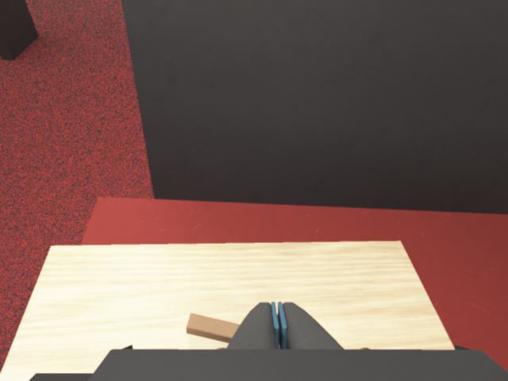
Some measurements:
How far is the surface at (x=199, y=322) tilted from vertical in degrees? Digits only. 90
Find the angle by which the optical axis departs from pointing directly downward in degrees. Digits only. 42
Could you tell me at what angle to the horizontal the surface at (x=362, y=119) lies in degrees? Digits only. 90
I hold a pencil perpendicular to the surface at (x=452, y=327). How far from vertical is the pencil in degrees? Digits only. 0
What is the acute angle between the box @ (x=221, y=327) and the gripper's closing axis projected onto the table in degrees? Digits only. 10
